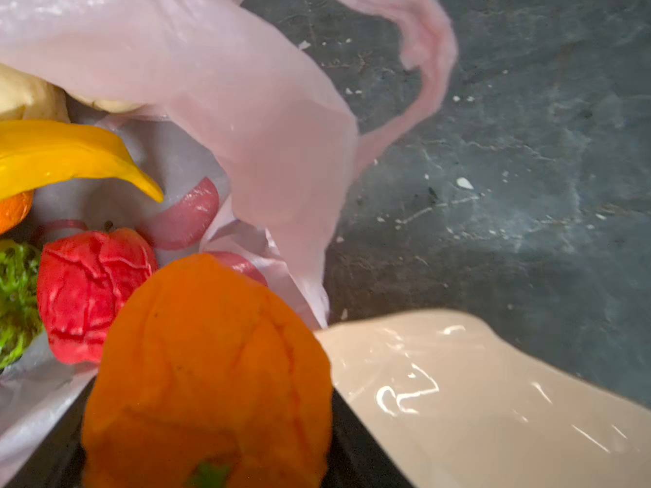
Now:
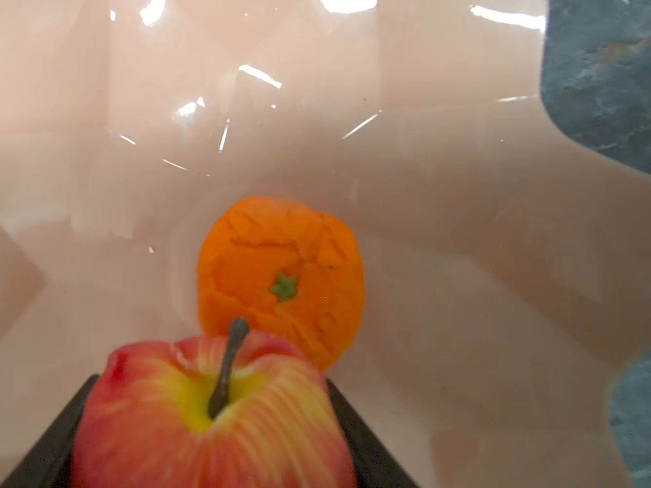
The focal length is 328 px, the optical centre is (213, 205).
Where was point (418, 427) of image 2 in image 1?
out of view
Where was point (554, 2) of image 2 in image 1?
out of view
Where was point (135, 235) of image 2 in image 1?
hidden
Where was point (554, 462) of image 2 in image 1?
out of view
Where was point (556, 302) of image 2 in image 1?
out of view
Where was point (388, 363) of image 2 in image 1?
out of view
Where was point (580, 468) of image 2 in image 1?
out of view
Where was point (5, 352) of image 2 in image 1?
out of view
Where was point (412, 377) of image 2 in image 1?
out of view
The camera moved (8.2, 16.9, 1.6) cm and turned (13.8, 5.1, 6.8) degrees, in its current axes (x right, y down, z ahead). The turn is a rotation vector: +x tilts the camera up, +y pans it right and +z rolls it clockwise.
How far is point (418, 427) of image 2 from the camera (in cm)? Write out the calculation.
In image 1: out of view, so can't triangulate
Estimated depth ≈ 12.9 cm
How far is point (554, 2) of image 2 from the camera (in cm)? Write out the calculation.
In image 1: out of view, so can't triangulate
Estimated depth ≈ 18.0 cm
